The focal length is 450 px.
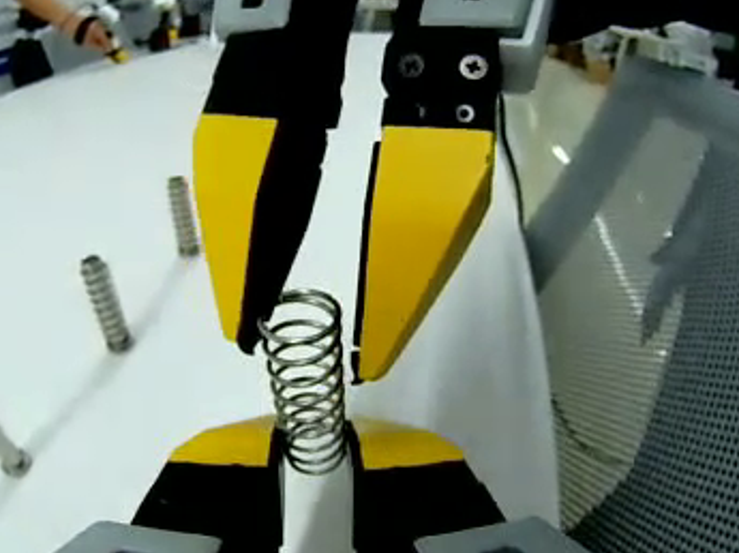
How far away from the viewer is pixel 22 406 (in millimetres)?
180

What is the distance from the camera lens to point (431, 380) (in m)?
0.228

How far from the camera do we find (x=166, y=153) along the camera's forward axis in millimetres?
468

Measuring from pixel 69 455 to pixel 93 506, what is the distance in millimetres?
32

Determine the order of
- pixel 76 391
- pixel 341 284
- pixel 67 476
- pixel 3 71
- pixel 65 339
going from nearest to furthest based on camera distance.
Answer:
pixel 67 476
pixel 76 391
pixel 65 339
pixel 341 284
pixel 3 71

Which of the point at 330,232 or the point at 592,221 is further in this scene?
the point at 330,232

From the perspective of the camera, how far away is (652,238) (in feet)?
0.817

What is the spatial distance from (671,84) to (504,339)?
198mm

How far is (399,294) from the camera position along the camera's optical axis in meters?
0.078

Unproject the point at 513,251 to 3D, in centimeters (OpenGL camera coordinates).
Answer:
(10.7, 1.6, -32.6)

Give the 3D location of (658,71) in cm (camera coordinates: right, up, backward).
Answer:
(20.2, 12.5, -24.0)

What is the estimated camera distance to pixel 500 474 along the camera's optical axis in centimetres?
18.2

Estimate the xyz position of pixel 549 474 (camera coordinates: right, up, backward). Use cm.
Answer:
(8.3, -9.1, -18.1)

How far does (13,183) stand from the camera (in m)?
0.393

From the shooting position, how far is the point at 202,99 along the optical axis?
66.6cm

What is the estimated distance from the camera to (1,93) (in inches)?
67.00

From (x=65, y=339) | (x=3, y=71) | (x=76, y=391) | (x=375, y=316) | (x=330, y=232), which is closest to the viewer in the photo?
(x=375, y=316)

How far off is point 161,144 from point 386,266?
50.4cm

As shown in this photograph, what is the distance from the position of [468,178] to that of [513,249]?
0.271 m

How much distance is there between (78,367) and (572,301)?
0.315 m

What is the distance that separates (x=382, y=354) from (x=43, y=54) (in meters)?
1.602
